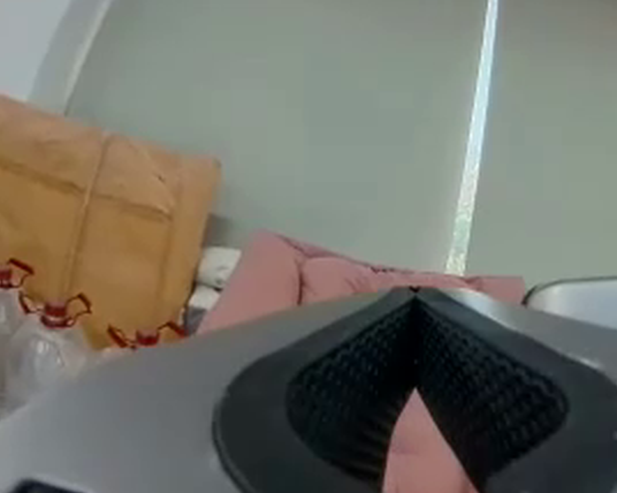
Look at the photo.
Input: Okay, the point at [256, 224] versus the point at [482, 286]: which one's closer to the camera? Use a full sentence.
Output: Weighing the point at [256, 224] against the point at [482, 286] for camera distance, the nearer is the point at [482, 286].
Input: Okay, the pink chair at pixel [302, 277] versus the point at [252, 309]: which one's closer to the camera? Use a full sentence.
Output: Weighing the pink chair at pixel [302, 277] against the point at [252, 309] for camera distance, the nearer is the point at [252, 309].
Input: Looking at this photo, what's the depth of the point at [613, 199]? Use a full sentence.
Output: The range from the camera to the point at [613, 199] is 4.0ft.
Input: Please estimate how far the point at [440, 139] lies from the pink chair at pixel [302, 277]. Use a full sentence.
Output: In the real scene, the point at [440, 139] and the pink chair at pixel [302, 277] are separated by 2.8ft, point to point.
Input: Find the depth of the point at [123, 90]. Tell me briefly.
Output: The point at [123, 90] appears at a camera distance of 4.4ft.
